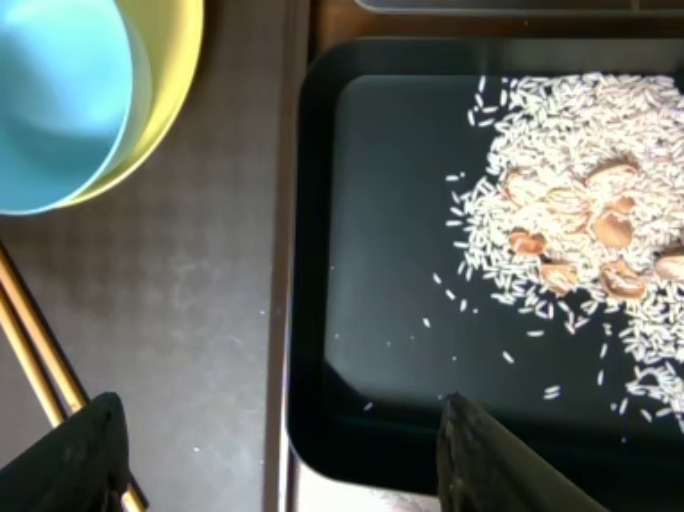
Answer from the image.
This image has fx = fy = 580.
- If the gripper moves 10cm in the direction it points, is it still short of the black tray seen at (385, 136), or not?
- yes
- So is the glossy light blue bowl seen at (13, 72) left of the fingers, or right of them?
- Left, no doubt.
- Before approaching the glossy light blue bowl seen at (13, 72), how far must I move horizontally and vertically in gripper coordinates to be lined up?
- You'd move 13.7cm left and 2.2cm up.
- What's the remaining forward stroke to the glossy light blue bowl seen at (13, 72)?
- 23.4cm from the fingertips.
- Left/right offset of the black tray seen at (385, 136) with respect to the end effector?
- Close to 4.9cm right.
